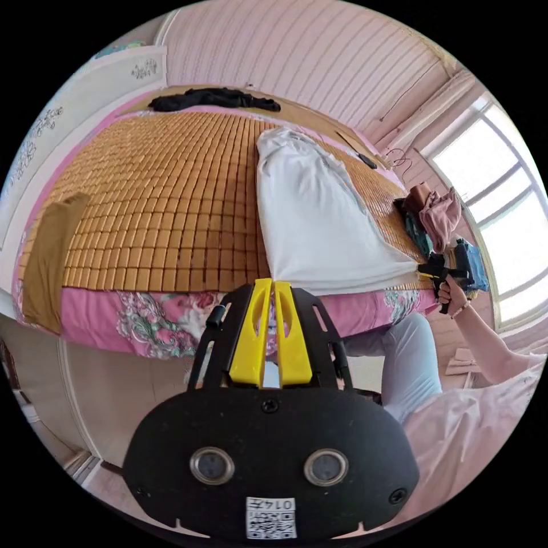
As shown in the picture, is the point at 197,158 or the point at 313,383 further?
the point at 197,158

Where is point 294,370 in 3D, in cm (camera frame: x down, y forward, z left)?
(3.9, 6.3, -0.7)

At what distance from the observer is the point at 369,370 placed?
1.07m

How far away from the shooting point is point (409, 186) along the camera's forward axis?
968mm

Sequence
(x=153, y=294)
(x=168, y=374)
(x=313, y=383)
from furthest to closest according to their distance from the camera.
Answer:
1. (x=168, y=374)
2. (x=153, y=294)
3. (x=313, y=383)

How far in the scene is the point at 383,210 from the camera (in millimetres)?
583

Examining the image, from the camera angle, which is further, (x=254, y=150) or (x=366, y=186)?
(x=366, y=186)

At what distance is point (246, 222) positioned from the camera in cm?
30.3

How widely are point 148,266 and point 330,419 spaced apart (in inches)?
11.77

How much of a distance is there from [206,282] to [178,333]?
3.67 inches

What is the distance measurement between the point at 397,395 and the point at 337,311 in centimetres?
31.4

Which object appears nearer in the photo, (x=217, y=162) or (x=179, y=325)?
(x=179, y=325)

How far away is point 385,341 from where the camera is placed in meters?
0.43

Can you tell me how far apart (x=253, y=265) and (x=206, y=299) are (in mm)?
99

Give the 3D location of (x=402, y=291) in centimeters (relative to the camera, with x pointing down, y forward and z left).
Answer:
(3.7, 43.1, -41.1)

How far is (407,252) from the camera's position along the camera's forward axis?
547 millimetres

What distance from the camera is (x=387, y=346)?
0.41 metres

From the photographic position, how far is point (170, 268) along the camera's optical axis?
231mm

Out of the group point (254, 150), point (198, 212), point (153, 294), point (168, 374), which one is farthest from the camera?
point (168, 374)

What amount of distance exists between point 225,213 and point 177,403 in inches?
12.36

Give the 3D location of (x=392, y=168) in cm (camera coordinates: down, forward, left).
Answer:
(-98.3, 98.2, -101.2)

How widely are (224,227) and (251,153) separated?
30.3 cm

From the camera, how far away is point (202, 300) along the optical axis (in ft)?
0.77
